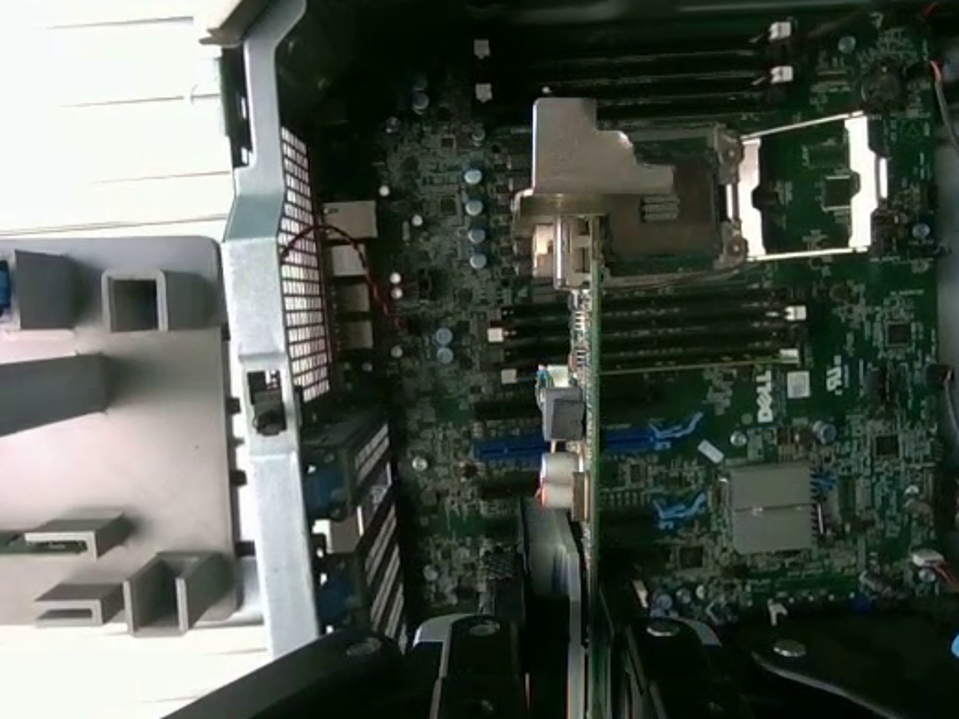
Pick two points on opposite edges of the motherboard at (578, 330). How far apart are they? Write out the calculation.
Actual size ≈ 28.8 cm
Edge pixels: (374, 343), (934, 310)
Apparent size = √((934 - 374)² + (343 - 310)²) = 561 px
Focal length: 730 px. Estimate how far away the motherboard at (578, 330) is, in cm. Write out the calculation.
Distance = focal length · actual size / apparent size = 730 · 28.8 / 561 = 37.5 cm
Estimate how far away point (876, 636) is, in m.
0.361
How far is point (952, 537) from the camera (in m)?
0.382
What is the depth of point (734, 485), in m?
0.373
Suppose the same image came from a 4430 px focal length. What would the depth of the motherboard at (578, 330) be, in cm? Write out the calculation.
Distance = focal length · actual size / apparent size = 4430 · 28.8 / 561 = 227.4 cm
